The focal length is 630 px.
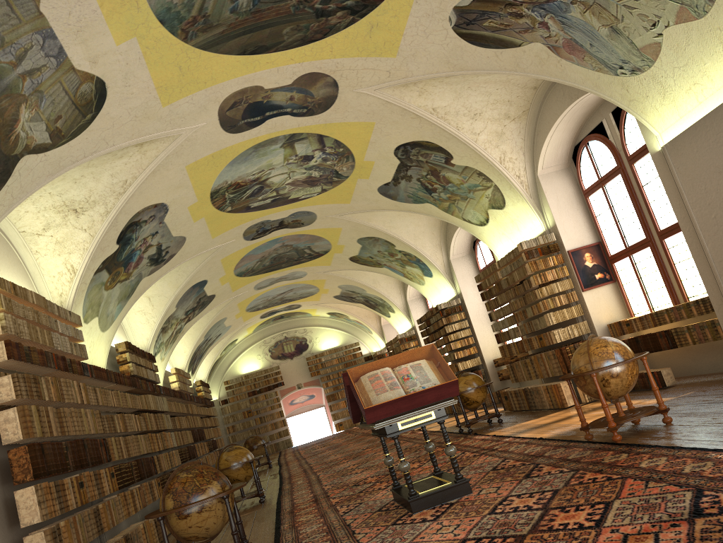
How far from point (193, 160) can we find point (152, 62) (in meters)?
3.76

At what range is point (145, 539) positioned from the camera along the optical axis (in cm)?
1141

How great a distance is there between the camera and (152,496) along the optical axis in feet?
48.1

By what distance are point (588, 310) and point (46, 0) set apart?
1182 centimetres

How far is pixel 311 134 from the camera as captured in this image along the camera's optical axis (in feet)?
46.3

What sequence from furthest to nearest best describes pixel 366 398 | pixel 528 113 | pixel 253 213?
pixel 253 213
pixel 528 113
pixel 366 398

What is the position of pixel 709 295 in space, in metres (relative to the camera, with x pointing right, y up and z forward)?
(5.74, -0.20, 10.33)

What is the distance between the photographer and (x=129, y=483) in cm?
1297

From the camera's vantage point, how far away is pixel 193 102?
11030 millimetres

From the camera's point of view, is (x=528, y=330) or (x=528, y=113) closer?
(x=528, y=113)

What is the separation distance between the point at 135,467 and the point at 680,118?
12.7 m

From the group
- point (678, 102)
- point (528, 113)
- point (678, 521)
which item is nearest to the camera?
point (678, 521)

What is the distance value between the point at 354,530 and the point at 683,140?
7.67m

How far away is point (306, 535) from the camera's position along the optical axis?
27.9 feet

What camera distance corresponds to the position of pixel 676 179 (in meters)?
10.2

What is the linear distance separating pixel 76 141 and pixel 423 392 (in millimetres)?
6579

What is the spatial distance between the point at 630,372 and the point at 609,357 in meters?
0.34

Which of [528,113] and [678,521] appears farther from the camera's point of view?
[528,113]

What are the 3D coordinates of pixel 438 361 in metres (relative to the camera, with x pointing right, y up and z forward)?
(1.00, -1.01, 8.20)

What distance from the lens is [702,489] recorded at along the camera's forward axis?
5154 mm

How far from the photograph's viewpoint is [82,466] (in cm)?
1040

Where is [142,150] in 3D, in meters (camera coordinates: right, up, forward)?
(-4.09, 2.49, 11.68)
